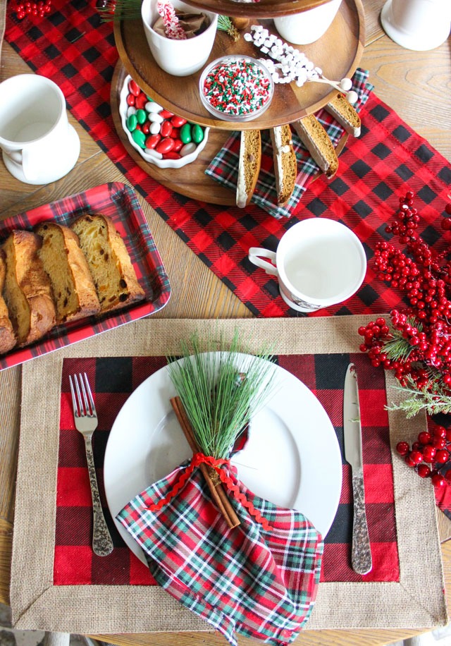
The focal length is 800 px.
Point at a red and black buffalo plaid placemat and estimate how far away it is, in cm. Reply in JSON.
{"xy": [115, 395], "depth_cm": 94.0}
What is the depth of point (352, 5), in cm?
94.8
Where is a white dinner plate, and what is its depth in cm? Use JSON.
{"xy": [262, 465], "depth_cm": 90.8}
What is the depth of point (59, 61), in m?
1.051
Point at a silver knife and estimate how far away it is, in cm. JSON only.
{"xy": [357, 472], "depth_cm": 91.1}
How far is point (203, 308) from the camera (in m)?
0.977
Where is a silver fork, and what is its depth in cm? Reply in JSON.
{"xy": [87, 430], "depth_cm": 92.2}
